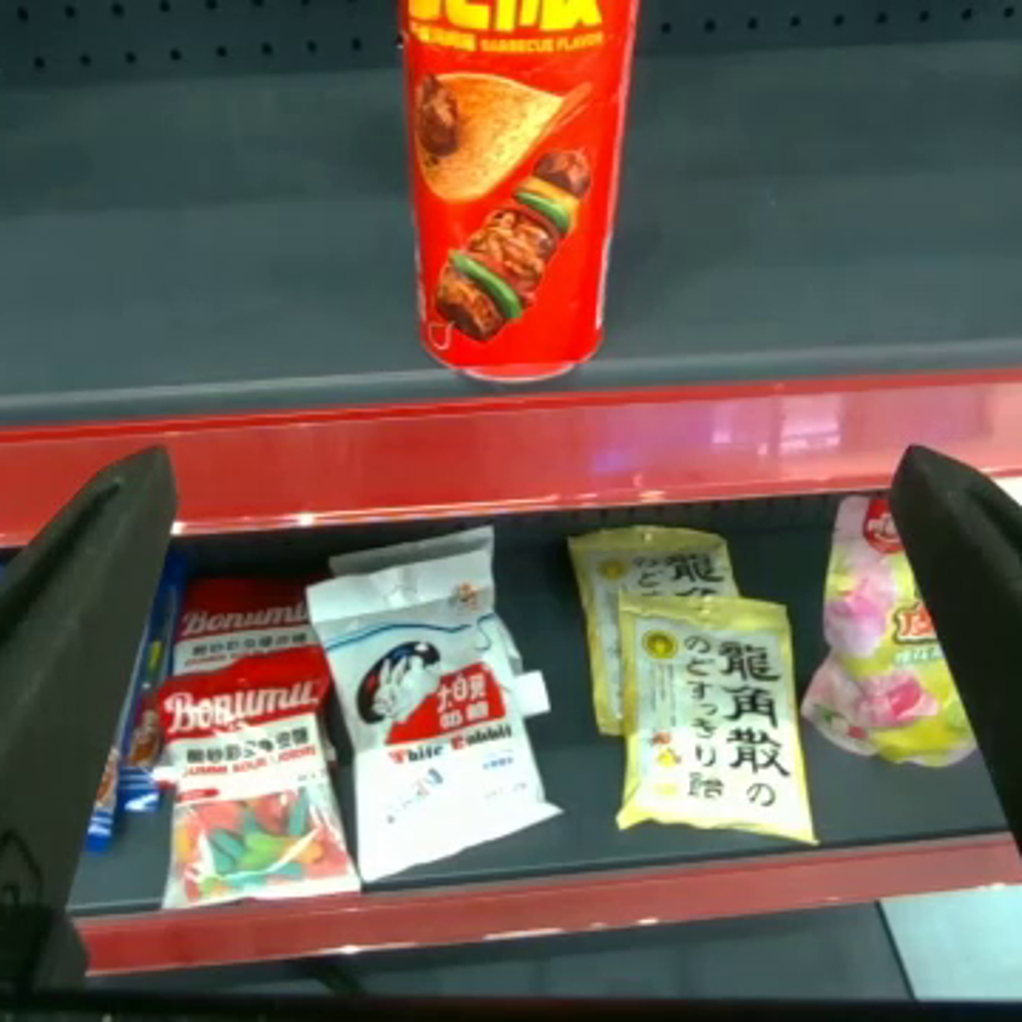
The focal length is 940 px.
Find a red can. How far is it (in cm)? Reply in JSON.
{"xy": [512, 61], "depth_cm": 24.1}
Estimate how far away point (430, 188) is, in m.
0.276
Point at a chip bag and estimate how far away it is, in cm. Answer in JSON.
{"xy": [645, 557], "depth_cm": 78.3}
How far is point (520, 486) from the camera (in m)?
0.325
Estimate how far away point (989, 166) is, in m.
0.431
